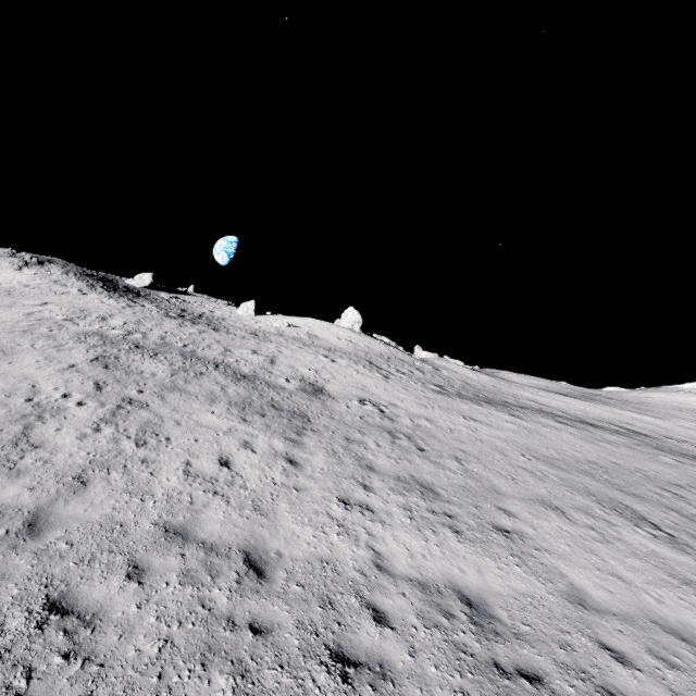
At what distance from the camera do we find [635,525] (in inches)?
420

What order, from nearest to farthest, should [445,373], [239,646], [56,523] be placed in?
[239,646] < [56,523] < [445,373]

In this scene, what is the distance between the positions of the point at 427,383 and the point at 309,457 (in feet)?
61.4

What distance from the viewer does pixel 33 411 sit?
10766mm

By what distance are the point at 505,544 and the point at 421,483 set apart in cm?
285

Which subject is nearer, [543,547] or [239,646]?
[239,646]

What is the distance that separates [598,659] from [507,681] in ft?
6.46

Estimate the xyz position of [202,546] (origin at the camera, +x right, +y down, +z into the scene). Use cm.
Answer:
(-280, 382, 670)

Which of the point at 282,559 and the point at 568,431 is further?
the point at 568,431

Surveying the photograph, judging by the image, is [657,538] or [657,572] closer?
[657,572]

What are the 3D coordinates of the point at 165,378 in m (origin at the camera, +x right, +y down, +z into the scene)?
(-8.49, 1.44, 16.22)

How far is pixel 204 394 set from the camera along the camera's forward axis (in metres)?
15.2

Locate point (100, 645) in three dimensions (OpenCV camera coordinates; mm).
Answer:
(-3210, 3859, 4516)

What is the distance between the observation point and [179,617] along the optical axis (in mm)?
5129

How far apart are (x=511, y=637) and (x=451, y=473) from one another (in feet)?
20.1

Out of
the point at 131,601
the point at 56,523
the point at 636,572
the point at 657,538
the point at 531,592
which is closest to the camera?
the point at 131,601

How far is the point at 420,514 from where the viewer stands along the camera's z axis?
9.13 m

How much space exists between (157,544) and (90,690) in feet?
8.57

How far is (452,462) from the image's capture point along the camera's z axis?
12.8 metres

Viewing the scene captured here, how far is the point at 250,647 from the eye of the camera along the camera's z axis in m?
4.87

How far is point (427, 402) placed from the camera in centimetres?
2112

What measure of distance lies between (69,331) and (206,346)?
7.70 m

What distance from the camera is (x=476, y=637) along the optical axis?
227 inches
